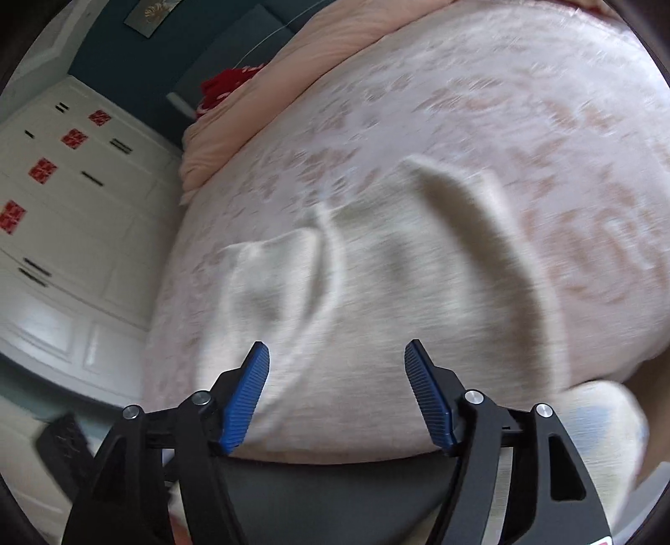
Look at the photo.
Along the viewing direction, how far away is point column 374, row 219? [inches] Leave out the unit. 9.9
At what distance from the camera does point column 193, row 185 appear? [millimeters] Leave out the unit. 1007
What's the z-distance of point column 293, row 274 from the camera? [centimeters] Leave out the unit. 24.3
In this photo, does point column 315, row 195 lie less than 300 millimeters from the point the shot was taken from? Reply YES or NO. NO
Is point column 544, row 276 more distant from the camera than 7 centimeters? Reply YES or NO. YES
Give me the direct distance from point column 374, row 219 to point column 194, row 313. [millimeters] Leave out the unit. 424
